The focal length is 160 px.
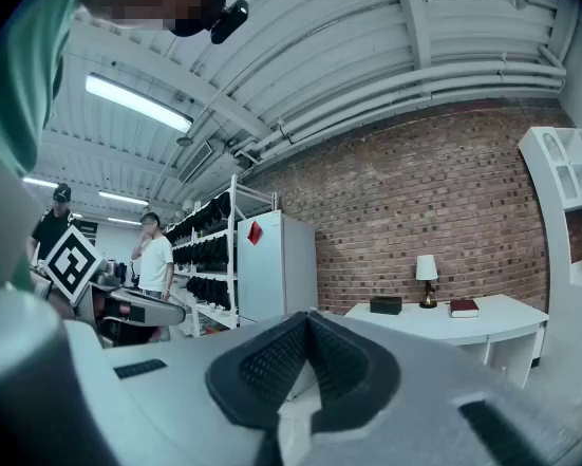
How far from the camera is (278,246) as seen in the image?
111.2 centimetres

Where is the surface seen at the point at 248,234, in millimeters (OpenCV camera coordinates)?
(-340, 8, 1271)

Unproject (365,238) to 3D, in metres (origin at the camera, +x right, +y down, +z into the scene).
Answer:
(0.658, 0.046, 1.310)

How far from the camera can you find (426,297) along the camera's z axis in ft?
2.847

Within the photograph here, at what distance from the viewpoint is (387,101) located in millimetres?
1062

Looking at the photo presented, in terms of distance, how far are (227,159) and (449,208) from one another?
8.499ft

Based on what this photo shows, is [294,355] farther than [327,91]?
No

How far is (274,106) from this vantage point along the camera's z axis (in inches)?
63.44

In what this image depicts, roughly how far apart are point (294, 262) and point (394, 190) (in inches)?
41.41

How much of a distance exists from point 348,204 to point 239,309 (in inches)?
54.39

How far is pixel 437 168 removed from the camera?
967 millimetres

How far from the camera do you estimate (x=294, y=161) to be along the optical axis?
1.960 meters

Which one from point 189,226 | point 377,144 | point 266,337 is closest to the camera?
point 266,337

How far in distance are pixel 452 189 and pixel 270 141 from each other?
184.1cm

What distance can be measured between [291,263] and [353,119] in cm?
149.2

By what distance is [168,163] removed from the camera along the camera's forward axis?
2.437 metres

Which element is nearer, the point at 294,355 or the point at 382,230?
the point at 294,355

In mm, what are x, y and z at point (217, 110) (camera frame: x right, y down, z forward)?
(-829, -1326, 1428)

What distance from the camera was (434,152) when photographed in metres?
0.982

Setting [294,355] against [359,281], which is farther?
[359,281]

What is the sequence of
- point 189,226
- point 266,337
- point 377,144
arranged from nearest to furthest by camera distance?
1. point 266,337
2. point 377,144
3. point 189,226

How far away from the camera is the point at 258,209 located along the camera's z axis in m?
2.058

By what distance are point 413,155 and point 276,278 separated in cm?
155.2
